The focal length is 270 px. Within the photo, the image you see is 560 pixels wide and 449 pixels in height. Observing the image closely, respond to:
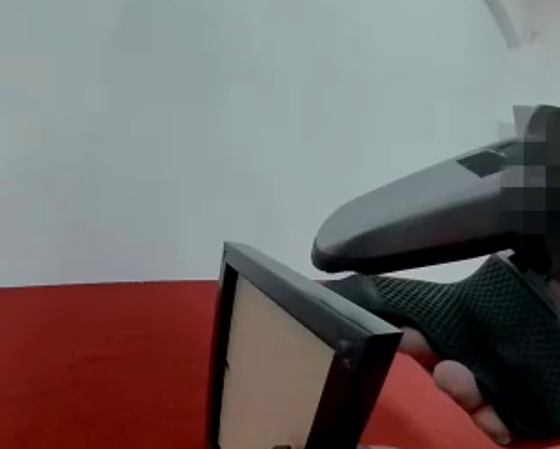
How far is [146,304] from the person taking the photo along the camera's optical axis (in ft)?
1.320

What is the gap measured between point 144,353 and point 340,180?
0.601m

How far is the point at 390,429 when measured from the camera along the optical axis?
189mm

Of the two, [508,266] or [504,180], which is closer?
[504,180]

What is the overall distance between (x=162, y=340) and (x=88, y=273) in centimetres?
25.1

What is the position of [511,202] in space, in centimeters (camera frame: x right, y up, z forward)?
(6.6, 1.1, 6.6)

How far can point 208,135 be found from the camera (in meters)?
0.542

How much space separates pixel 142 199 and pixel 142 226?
0.048 metres

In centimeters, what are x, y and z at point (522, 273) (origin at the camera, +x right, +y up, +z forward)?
(9.7, -1.3, 8.6)

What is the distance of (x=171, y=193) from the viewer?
20.43 inches

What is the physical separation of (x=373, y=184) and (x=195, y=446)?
0.764 m

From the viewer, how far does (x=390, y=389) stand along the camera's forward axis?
255 mm

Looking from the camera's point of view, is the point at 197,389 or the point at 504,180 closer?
the point at 504,180

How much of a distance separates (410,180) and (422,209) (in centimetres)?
1.8

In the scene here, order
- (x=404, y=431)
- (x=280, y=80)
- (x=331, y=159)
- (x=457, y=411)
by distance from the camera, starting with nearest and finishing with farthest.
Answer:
(x=404, y=431), (x=457, y=411), (x=280, y=80), (x=331, y=159)

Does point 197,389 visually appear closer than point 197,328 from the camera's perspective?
Yes

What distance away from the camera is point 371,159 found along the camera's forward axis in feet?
2.514

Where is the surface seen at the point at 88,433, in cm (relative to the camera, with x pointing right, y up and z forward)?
(-15.4, -14.2, 14.8)

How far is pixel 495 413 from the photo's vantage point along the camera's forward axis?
0.191 feet

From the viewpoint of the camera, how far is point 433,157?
926 millimetres

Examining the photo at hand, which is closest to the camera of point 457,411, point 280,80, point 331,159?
point 457,411

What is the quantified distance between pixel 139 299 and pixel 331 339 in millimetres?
430

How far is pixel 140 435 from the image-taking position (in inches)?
6.24
